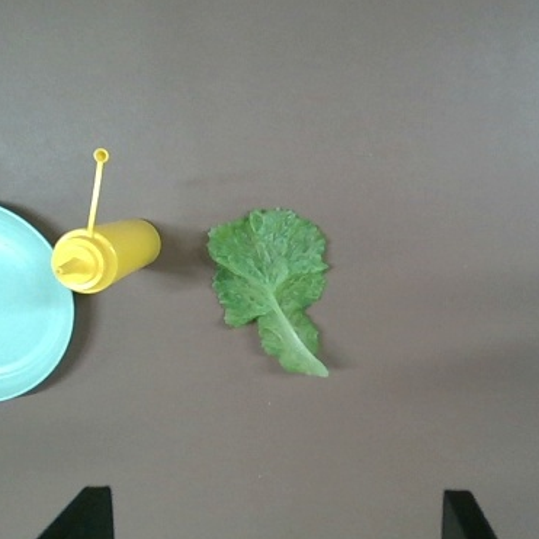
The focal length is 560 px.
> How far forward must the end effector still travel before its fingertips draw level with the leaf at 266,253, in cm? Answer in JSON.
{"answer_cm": 38.3}
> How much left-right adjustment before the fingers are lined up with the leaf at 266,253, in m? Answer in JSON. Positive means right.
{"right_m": -0.037}
